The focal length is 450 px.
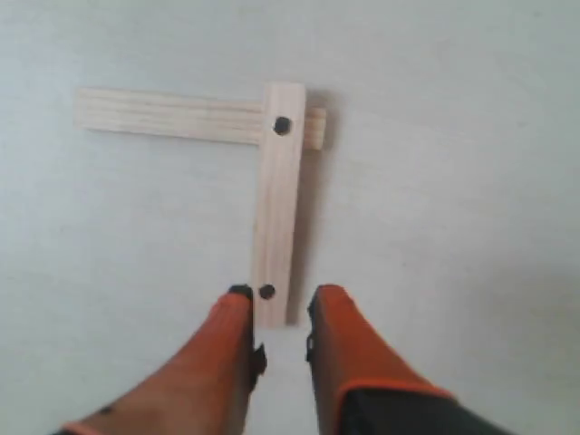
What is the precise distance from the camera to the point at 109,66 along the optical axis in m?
0.194

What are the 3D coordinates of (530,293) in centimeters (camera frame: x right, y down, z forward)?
(10.4, 4.1, 19.4)

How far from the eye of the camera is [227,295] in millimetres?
106

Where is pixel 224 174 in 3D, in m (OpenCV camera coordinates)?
(-0.028, -0.011, 0.197)

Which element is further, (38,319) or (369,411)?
(38,319)

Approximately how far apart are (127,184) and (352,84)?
10.8cm

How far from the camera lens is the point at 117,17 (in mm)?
191

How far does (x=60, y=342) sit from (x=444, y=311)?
0.176m

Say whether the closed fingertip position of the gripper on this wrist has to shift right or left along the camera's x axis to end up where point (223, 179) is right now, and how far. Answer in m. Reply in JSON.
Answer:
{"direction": "left", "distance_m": 0.028}

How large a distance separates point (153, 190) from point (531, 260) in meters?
0.167

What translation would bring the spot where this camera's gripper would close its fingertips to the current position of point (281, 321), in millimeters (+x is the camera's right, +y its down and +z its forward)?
(-3, 22, 75)

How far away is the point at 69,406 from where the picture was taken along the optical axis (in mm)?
214

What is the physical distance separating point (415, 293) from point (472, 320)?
2.7 cm

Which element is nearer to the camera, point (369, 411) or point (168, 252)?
point (369, 411)

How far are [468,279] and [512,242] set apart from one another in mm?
24

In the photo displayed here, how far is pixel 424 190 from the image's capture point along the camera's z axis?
0.192 metres

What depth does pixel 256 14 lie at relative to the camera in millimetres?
188

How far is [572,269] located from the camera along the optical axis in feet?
0.630

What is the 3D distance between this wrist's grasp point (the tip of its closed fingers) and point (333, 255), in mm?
81

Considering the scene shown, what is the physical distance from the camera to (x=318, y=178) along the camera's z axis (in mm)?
194

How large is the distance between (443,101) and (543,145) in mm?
45

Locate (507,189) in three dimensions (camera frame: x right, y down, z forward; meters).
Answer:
(0.093, -0.004, 0.190)

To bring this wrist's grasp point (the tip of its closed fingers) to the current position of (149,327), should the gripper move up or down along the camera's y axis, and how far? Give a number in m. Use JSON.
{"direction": "down", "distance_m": 0.028}

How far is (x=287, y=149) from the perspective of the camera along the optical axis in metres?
0.181

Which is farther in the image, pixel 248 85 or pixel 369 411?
pixel 248 85
